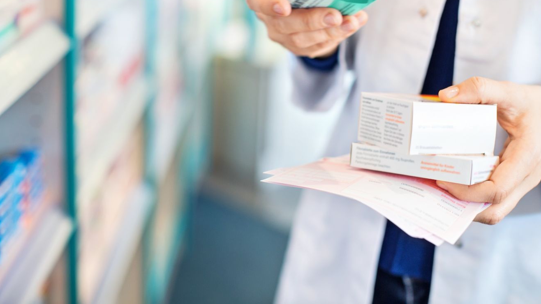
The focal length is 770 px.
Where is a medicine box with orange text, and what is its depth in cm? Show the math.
Location: (424, 164)
Edges: (350, 156), (493, 170)
Size in pixels = sqrt((493 - 350)^2 + (170 - 156)^2) = 144 px
Actual size ≈ 11.0 cm
Depth = focal length * actual size / size in pixels = 770 * 11.0 / 144 = 58.8 cm
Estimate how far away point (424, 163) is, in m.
0.588
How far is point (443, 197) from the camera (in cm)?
59.0
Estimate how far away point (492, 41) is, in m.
0.673
